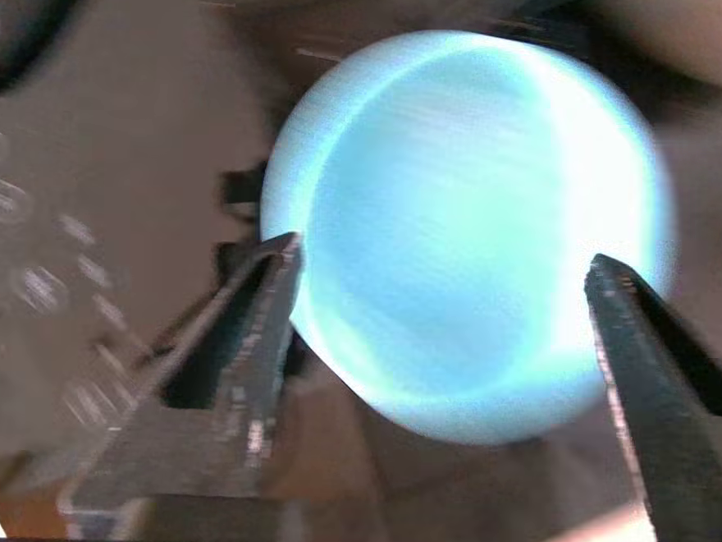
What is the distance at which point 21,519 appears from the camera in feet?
0.636

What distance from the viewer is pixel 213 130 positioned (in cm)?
20.2

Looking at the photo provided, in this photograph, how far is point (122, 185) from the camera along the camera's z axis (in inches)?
7.62

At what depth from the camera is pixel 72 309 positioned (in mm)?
192

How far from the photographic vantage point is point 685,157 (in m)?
0.232

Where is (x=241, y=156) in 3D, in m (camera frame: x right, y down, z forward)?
(-0.045, -0.043, 0.205)

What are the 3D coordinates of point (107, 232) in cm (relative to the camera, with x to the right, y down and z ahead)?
(-8.9, -1.3, 19.3)

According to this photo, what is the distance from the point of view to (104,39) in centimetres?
18.7

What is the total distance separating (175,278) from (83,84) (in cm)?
7.3

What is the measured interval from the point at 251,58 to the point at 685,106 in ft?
0.614

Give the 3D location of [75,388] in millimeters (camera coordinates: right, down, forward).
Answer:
(-101, 42, 194)

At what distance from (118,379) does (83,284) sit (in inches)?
1.44

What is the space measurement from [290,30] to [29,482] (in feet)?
0.619

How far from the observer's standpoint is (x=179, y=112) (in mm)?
198

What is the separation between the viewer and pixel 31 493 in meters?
0.193

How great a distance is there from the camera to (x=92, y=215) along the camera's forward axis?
0.191 meters

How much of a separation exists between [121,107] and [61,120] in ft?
0.063

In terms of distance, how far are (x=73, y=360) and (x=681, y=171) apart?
0.263m
